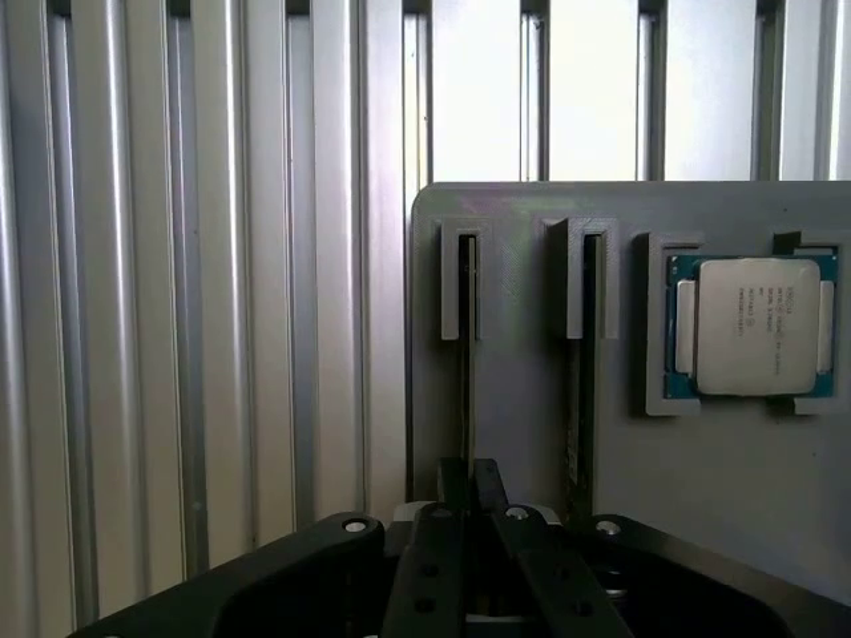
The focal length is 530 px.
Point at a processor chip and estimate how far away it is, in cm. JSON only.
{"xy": [758, 305], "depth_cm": 15.8}
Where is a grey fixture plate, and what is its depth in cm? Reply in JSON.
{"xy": [746, 477], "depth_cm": 17.5}
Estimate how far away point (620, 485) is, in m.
0.175
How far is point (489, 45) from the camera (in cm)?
17.6
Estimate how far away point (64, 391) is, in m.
0.182
